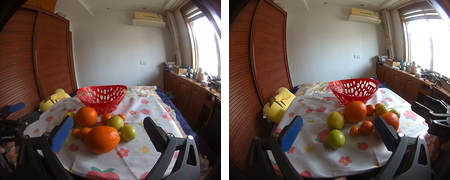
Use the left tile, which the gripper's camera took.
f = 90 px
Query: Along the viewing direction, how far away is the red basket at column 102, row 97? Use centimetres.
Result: Depth: 51.2 centimetres.
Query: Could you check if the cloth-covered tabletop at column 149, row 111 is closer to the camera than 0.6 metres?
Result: yes
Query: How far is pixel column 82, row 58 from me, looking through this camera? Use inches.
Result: 86.6 inches from the camera.
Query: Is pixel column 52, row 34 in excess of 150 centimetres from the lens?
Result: no
